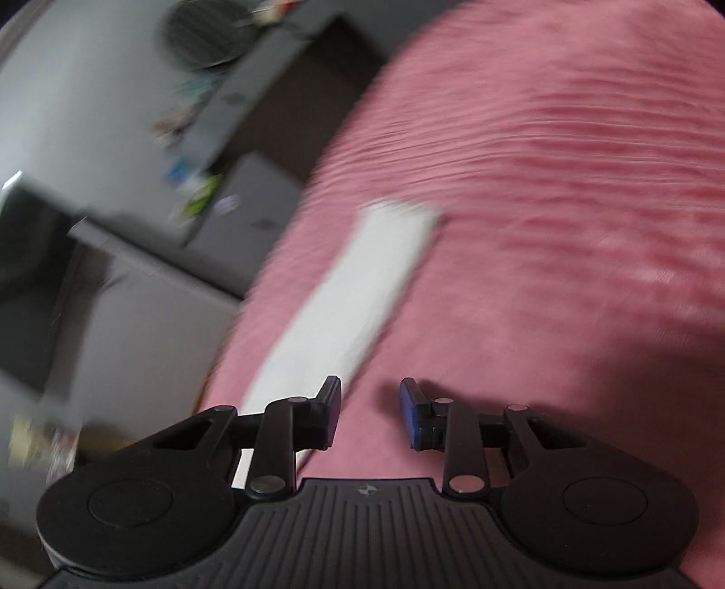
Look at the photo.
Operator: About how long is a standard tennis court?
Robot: A standard tennis court is about 23.8 metres long.
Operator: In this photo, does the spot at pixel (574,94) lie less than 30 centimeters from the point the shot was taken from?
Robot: yes
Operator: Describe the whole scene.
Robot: A black two-jaw gripper is held over a large pink ribbed cover, which has a long white strip on it. The view is tilted, and grey furniture with small blurry items on it can be seen in the background.
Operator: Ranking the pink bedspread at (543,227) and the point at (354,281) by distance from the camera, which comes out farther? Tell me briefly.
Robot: Farther: the point at (354,281)
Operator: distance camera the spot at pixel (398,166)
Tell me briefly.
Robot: Its depth is about 25.3 centimeters.
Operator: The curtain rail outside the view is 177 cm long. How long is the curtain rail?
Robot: 177 cm.
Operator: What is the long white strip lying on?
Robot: The pink ribbed cover.
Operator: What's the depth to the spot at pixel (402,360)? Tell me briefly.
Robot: It's about 18.0 centimeters away.
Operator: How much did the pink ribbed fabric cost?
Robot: Can't tell from the photo.
